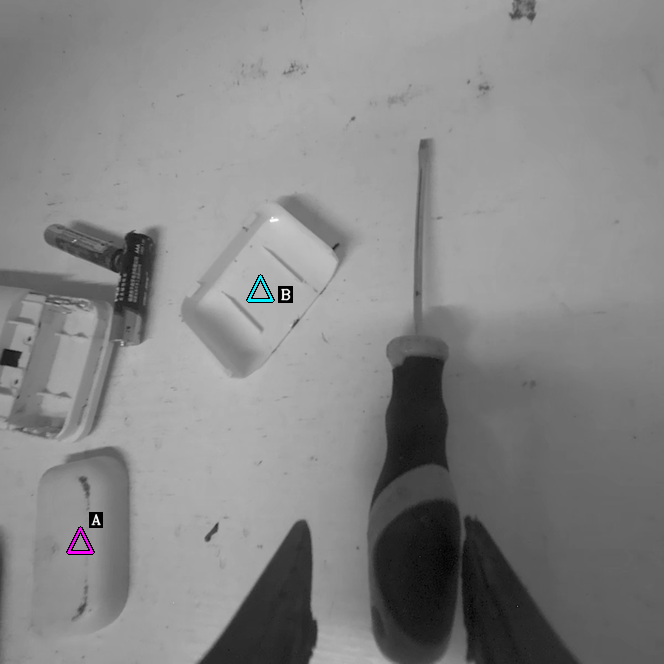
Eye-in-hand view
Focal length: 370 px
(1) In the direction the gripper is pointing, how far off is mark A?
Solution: 2.4 cm
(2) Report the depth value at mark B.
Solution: 14.3 cm
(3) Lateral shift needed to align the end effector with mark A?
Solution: 10.6 cm to the left
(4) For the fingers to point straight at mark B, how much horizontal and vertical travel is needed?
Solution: 4.7 cm to the left, then 3.5 cm up
